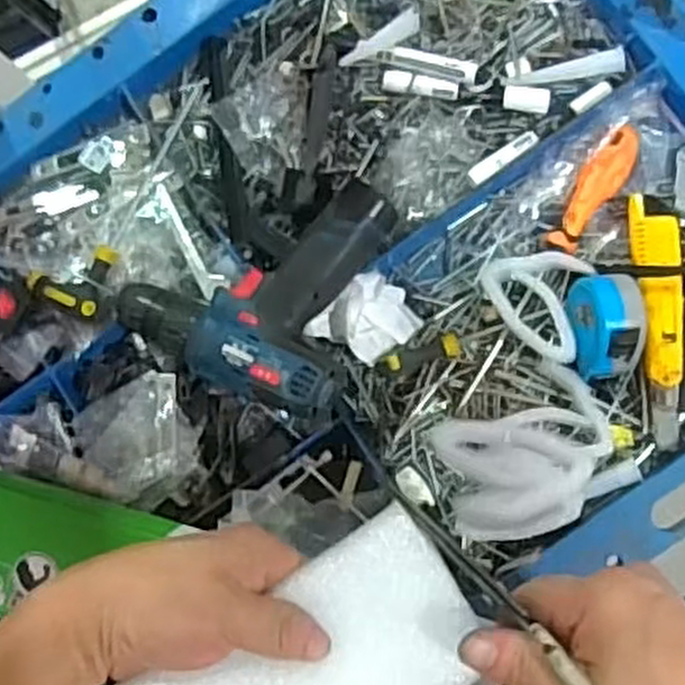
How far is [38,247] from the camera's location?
72.3 centimetres

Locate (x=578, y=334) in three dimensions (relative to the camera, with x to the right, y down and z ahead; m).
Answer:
(0.171, -0.006, 0.625)

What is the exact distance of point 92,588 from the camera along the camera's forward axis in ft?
1.309

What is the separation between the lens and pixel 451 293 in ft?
2.258

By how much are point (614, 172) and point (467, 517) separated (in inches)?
12.06

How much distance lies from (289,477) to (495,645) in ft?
1.015

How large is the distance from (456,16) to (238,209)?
234 millimetres

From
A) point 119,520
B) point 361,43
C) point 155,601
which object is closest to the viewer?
point 155,601

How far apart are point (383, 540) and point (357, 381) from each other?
267 millimetres

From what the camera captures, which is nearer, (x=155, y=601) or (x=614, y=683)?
(x=614, y=683)

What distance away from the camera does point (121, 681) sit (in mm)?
419

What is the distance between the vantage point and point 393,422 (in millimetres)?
678

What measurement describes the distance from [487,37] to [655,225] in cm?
20.2

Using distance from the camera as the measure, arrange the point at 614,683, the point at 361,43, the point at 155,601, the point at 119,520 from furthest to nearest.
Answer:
the point at 361,43
the point at 119,520
the point at 155,601
the point at 614,683

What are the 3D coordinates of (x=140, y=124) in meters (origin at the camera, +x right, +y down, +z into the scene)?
(-0.168, -0.182, 0.746)

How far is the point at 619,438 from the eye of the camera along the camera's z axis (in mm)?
644

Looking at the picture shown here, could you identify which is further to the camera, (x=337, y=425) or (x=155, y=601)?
(x=337, y=425)

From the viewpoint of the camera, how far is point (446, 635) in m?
0.411

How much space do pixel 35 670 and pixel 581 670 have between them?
9.44 inches

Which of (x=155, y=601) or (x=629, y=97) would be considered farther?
(x=629, y=97)

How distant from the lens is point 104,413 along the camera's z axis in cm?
68.4

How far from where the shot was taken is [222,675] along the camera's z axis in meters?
0.414

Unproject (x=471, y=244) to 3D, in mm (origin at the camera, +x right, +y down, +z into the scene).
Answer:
(103, -78, 695)
